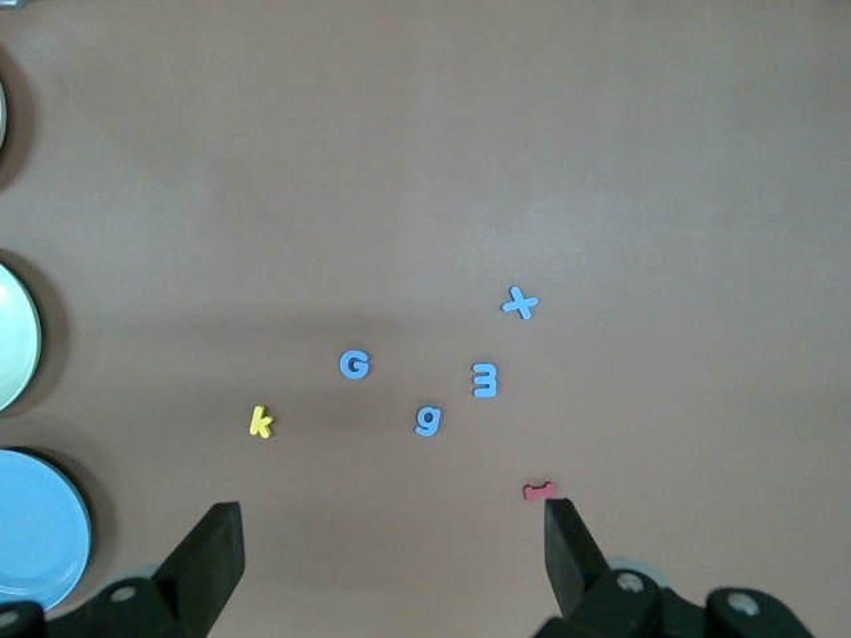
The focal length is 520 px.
Nudge the blue cross-shaped letter near column 521, row 305 a little rightward in the picture: are the small blue letter near column 355, row 359 and the blue cross-shaped letter near column 521, row 305 then further apart or closer together?
=> further apart
Scanning the image right to left, which of the small blue letter near column 355, row 359 or the blue cross-shaped letter near column 521, row 305 would the arm reach last?
=> the small blue letter
